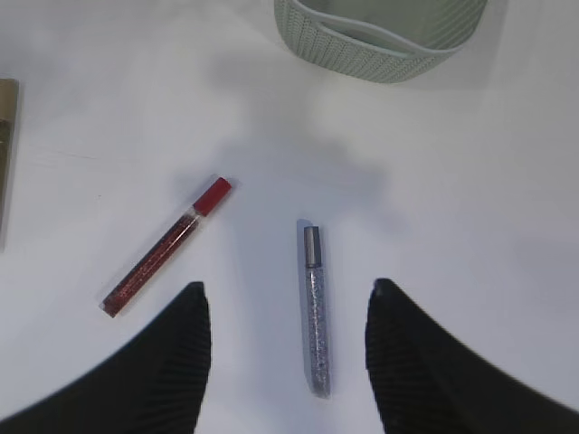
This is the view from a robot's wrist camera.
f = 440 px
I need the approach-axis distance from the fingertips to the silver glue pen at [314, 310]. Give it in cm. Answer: Around 17.8 cm to go.
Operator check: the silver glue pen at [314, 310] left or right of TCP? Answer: That's right.
